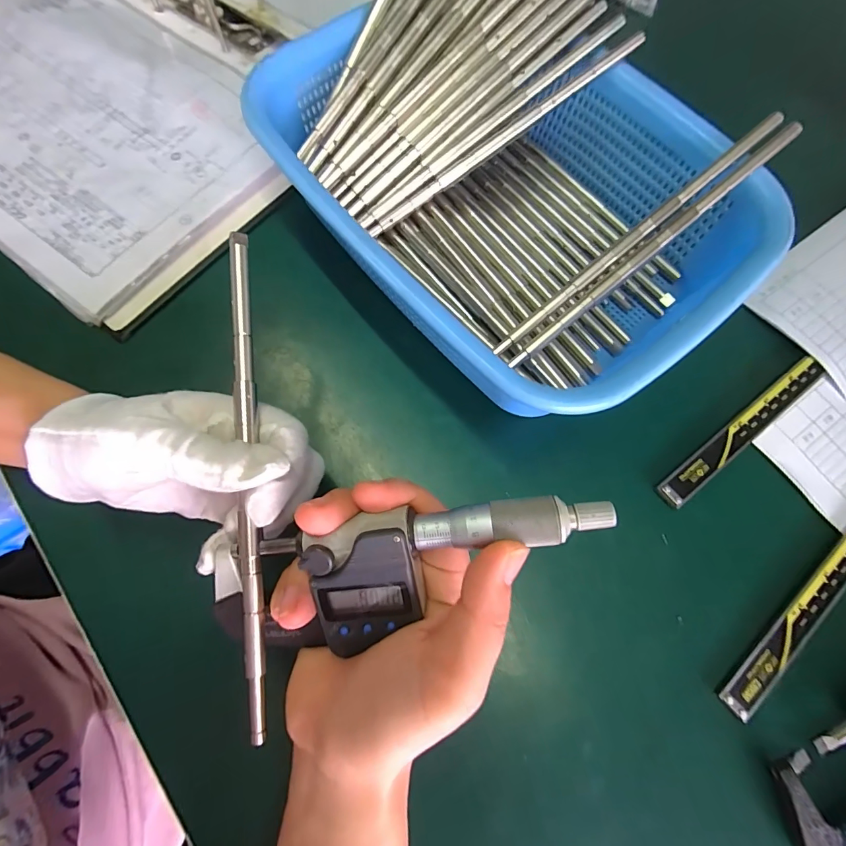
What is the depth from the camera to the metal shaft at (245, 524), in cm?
17.9
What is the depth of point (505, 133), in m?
0.260
